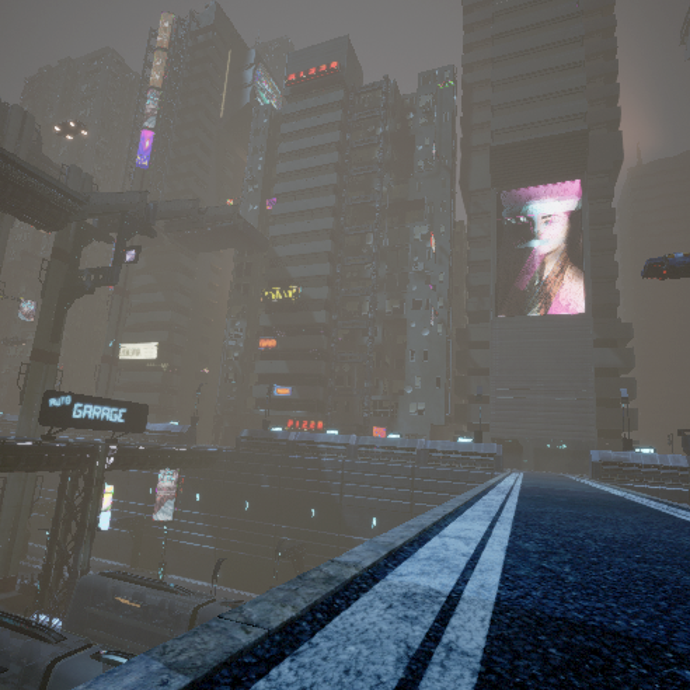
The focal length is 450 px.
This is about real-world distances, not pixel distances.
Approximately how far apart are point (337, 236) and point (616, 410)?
36.4 meters

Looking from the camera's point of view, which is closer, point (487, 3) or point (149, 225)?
point (149, 225)

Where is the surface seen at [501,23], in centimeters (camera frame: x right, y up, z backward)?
(1726, 3565, -5174)

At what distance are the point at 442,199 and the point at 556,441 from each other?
29.9 meters

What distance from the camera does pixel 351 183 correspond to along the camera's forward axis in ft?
195

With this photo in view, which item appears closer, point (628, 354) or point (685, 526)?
point (685, 526)

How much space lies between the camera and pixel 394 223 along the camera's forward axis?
5865 centimetres

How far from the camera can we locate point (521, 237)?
221 ft

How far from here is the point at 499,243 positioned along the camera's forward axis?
68.5 metres

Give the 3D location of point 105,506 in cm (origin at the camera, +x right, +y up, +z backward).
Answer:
(-1721, -1165, -3134)

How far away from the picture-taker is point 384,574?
305 centimetres

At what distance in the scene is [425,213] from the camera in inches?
2126

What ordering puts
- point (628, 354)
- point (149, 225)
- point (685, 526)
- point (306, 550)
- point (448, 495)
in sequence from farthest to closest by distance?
point (628, 354), point (149, 225), point (306, 550), point (448, 495), point (685, 526)

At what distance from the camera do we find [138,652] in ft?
71.7

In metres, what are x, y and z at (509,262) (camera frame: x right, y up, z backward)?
(24.11, 11.97, -67.18)

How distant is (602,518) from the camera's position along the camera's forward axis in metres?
7.24

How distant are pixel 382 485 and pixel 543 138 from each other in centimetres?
3803

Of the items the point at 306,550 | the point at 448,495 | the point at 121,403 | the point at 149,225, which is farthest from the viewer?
the point at 149,225

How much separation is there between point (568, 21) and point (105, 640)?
220 feet

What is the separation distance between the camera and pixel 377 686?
1516mm

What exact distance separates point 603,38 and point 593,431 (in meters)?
46.4

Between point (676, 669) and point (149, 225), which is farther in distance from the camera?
point (149, 225)

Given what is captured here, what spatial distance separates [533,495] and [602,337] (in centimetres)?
4106
